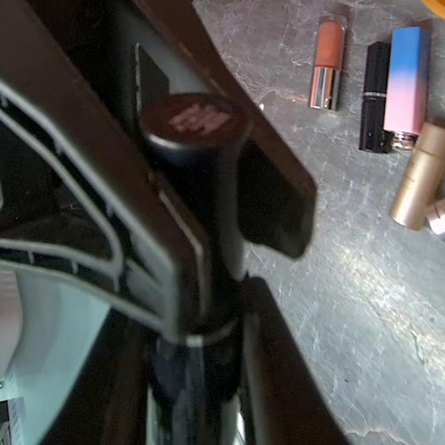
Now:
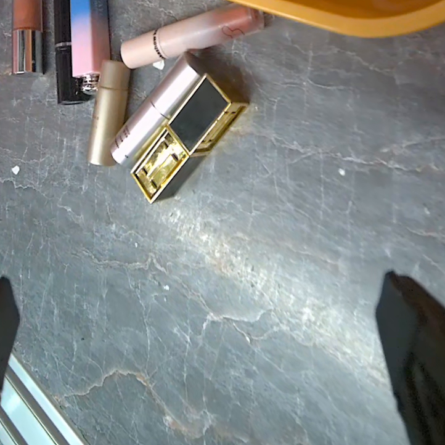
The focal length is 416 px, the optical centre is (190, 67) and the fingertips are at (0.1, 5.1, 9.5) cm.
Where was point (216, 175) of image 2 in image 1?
out of view
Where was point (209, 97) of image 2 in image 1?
out of view
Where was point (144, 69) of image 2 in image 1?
out of view
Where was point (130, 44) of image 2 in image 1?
out of view
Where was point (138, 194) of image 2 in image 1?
out of view
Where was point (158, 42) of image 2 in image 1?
out of view
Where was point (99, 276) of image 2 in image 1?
[376, 330]
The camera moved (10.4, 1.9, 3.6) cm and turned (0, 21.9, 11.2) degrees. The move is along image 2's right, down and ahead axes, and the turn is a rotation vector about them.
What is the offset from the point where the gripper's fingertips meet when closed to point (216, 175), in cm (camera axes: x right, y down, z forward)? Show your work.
Match in image 1: out of view, so can't triangulate
Estimated depth ~ 24.3 cm
Right of the camera ~ 1.5 cm
Down from the camera ~ 5.9 cm
From the fingertips = (right, down, depth) - fingertips = (1.5, 5.9, 24.3) - (0.1, 5.1, 9.5) = (1.4, 0.8, 14.8) cm
Would the fingertips close on that exact spot? no
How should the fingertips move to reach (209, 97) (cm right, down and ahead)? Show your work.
Match in image 1: out of view, so can't triangulate
Estimated depth ~ 22.6 cm
Right of the camera = (x - centre x) * depth / focal length = (209 - 190) * 22.6 / 416 = 1.0 cm
Down from the camera = (y - centre y) * depth / focal length = (97 - 67) * 22.6 / 416 = 1.6 cm
From the fingertips = (right, down, depth) - fingertips = (1.0, 1.6, 22.6) - (0.1, 5.1, 9.5) = (0.9, -3.5, 13.1) cm
Would the fingertips close on that exact spot? no
